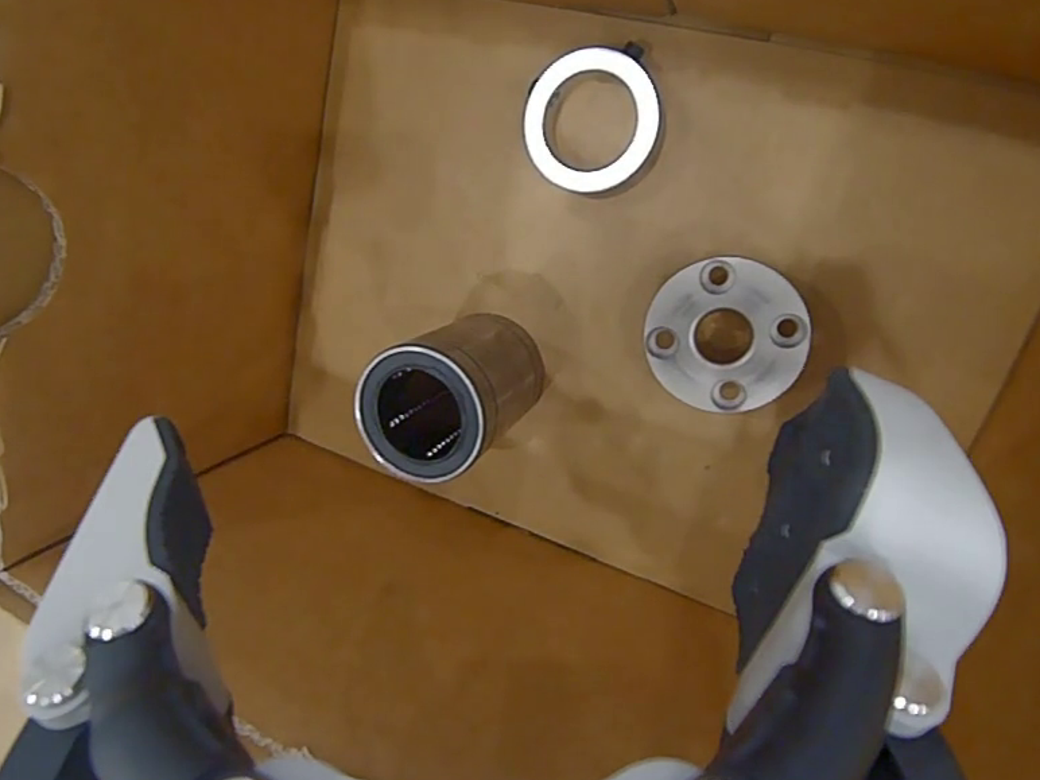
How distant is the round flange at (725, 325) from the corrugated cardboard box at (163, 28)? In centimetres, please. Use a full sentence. The distance separating the corrugated cardboard box at (163, 28) and the round flange at (725, 325) is roughly 21.5 centimetres.
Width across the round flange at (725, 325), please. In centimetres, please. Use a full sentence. The width across the round flange at (725, 325) works out to 5.8 centimetres.
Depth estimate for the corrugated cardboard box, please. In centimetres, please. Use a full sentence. The depth of the corrugated cardboard box is 20.6 centimetres.
